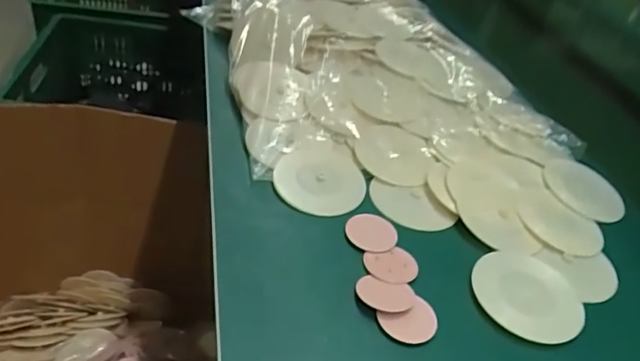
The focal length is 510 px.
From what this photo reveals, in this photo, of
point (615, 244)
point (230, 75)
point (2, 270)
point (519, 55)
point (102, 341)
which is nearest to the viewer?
point (615, 244)

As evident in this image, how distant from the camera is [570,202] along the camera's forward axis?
0.504 meters

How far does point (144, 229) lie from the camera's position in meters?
0.977

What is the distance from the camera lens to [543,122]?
56.9cm

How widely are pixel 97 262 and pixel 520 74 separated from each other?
1.026 metres

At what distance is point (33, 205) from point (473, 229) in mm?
831

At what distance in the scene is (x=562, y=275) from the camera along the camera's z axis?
430mm

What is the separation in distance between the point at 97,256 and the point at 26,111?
0.346 metres

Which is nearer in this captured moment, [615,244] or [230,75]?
[615,244]

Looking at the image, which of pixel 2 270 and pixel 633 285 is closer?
pixel 633 285

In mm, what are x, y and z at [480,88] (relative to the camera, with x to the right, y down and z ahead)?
(191, -109, 612)

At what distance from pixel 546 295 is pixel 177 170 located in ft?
2.041

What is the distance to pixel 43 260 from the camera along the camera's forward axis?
3.367 ft

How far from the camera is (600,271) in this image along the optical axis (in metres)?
0.443

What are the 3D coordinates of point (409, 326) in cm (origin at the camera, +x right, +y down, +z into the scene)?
(6.4, 10.4, 36.5)

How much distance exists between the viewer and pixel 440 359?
35.2 centimetres

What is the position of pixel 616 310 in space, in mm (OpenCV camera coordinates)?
(238, 104, 413)

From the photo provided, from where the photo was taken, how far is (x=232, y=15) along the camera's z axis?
663mm

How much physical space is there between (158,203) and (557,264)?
68.9 cm

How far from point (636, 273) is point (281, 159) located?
1.086ft

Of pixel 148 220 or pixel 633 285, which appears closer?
pixel 633 285

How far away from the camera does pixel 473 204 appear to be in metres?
0.461

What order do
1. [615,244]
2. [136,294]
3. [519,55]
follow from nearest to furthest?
[615,244], [136,294], [519,55]
